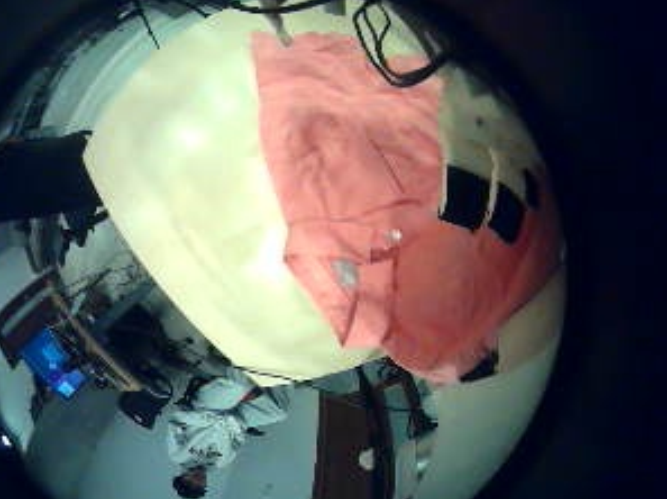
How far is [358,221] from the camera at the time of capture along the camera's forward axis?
0.755 feet

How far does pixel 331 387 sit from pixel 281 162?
877 millimetres

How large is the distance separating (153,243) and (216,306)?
16.7 cm

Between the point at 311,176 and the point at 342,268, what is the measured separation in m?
0.128

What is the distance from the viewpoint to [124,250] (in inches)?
26.59

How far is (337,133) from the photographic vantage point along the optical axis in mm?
190

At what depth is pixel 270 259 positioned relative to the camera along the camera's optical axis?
23.0cm

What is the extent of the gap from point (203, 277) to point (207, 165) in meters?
0.180

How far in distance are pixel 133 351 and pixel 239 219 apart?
6.632ft

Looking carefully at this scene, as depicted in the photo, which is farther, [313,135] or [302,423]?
[302,423]

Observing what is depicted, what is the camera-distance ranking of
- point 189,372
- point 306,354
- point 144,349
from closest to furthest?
point 306,354, point 144,349, point 189,372

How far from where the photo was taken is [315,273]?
0.234m

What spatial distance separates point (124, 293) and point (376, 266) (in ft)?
7.209

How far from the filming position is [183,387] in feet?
3.120

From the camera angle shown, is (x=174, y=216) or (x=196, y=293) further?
(x=196, y=293)

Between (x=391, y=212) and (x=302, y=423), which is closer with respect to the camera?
(x=391, y=212)

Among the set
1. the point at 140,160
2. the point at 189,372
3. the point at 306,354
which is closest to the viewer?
the point at 140,160

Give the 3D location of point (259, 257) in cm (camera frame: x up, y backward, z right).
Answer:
(-1.0, -22.6, -10.4)

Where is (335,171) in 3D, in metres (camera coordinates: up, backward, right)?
(0.094, -0.207, 0.007)

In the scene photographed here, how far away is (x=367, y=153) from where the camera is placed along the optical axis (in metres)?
0.204

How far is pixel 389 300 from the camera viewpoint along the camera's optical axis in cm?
25.0

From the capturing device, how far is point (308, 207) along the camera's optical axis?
21.4cm

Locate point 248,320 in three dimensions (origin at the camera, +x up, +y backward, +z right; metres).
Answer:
(-0.129, -0.259, -0.148)
